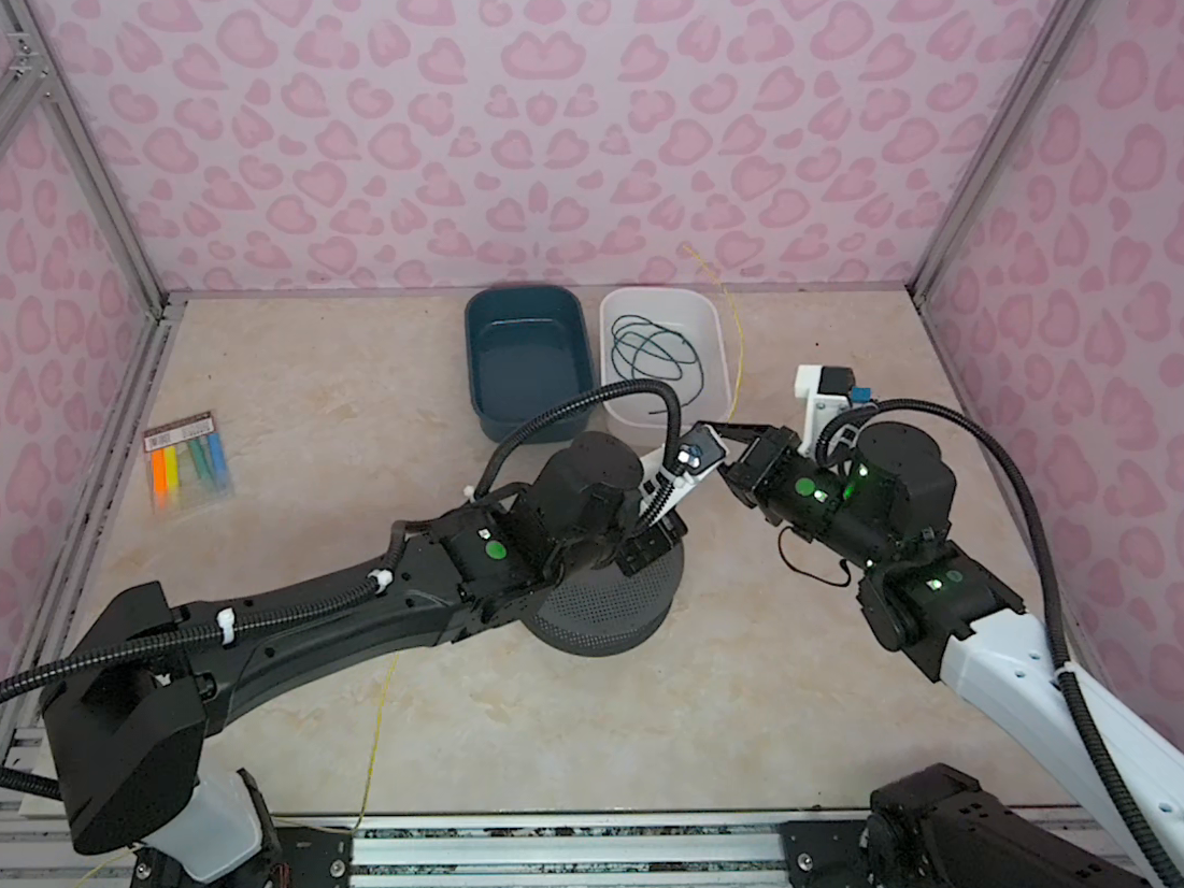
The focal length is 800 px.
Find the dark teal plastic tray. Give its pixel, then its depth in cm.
(532, 345), 117.1 cm
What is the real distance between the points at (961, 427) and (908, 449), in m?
0.150
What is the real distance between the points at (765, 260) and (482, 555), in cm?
83.9
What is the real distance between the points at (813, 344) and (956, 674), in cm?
68.3
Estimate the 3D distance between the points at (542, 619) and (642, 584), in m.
0.115
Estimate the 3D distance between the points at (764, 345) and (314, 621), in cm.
87.5
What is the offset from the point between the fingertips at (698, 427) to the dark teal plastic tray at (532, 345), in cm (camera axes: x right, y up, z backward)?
-14.1, 8.6, -40.1
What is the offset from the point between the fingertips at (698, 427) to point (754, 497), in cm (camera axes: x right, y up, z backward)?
2.3, -5.1, 9.6
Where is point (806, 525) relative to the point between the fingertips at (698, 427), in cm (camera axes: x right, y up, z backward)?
6.4, -7.3, 10.2
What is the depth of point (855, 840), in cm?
76.1
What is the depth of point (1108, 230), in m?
0.910
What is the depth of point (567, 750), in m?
0.820
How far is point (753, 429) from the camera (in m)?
0.723
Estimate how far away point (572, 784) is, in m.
0.800
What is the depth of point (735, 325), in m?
1.196
